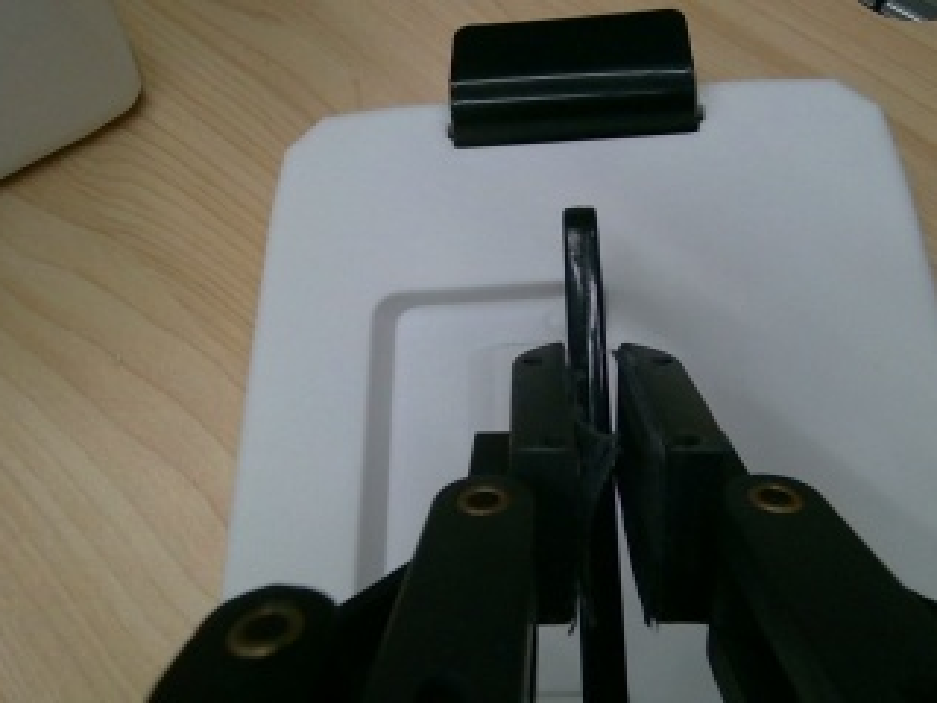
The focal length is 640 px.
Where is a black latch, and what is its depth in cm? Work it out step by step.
Pixel: (587, 77)
Edge pixels: (451, 89), (693, 69)
Size in pixels = sqrt((693 - 451)**2 + (89 - 69)**2) = 243 px
True size ~ 6.5 cm
Distance = focal length * true size / size in pixels = 640 * 6.5 / 243 = 17.1 cm
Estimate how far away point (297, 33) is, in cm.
23.3
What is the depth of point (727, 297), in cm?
16.0
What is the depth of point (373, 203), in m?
0.18
